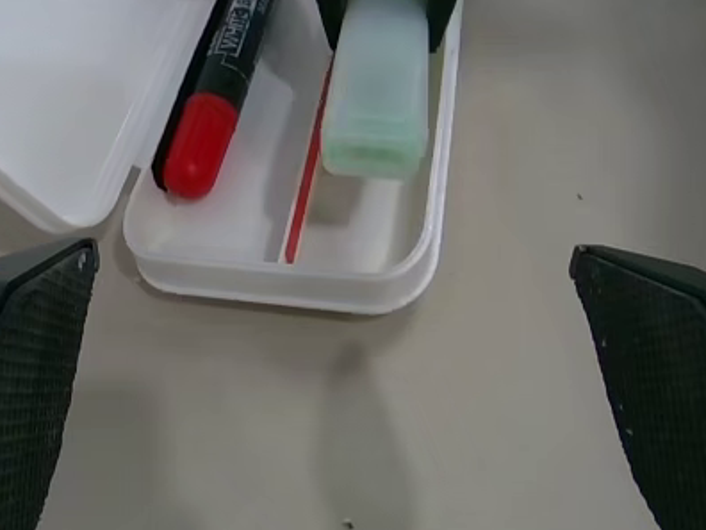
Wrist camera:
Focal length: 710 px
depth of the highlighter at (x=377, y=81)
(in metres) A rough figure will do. 0.19
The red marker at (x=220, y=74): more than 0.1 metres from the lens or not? yes
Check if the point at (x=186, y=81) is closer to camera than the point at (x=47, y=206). no
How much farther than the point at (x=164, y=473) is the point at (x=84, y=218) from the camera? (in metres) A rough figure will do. 0.04
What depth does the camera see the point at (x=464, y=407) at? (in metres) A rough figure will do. 0.18
